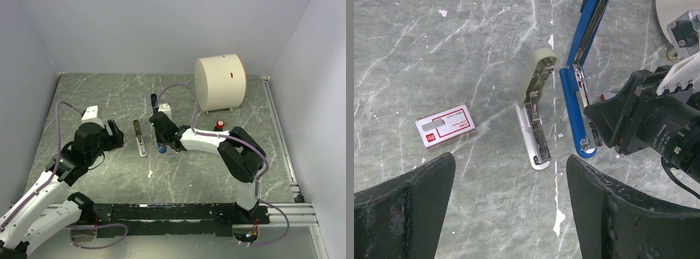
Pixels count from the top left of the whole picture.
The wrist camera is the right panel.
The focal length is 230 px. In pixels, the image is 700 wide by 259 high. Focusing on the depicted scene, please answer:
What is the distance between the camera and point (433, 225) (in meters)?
0.11

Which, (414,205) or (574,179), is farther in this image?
(574,179)

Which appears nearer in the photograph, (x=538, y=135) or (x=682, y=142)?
(x=682, y=142)

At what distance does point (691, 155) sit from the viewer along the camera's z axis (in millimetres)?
218

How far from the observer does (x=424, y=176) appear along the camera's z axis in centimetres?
10.0

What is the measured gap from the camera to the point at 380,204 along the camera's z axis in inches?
2.72

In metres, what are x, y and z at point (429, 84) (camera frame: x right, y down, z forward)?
(-0.137, -0.064, 0.323)

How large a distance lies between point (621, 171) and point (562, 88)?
0.17m

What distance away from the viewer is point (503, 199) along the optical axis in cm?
32.8

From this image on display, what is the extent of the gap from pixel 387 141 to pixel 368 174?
46 millimetres

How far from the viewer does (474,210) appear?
12.31 inches

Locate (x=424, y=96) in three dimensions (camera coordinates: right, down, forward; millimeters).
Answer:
(-142, -46, 317)

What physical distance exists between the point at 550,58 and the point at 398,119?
21.1 cm

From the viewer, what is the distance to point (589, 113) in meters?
0.33

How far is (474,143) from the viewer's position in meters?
0.33

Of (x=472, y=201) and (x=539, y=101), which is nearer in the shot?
(x=472, y=201)

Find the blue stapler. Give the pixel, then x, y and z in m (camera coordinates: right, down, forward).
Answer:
(571, 107), at (0.072, -0.035, 0.381)

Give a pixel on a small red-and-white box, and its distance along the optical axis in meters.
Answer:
(445, 125), 0.305 meters

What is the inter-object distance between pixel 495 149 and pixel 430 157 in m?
0.09
